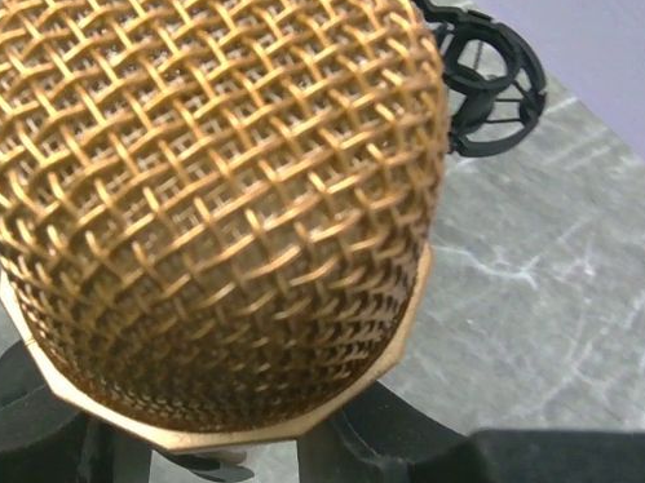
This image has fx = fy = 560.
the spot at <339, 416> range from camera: 82 mm
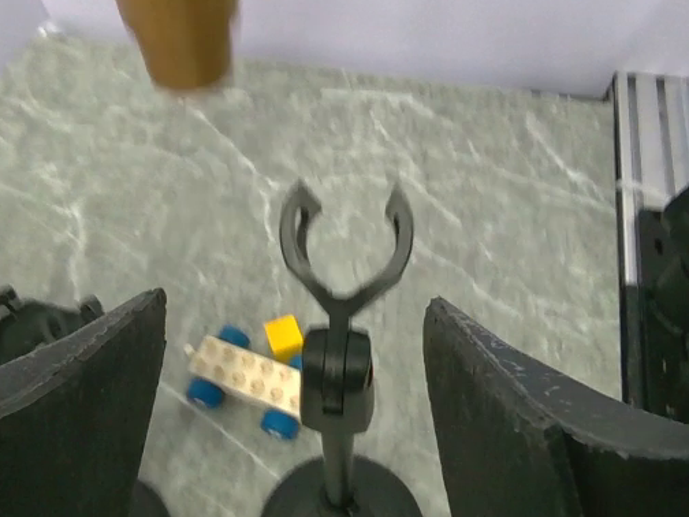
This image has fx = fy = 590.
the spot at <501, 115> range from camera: 628 mm
